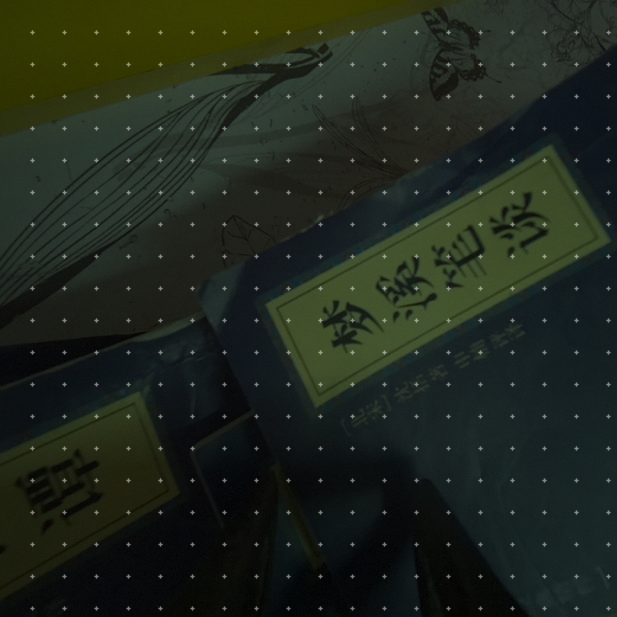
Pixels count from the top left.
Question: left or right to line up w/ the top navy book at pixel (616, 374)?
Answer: right

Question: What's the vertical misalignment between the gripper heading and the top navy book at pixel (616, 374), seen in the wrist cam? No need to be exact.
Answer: up 29mm

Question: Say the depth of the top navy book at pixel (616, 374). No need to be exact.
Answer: approx. 94mm

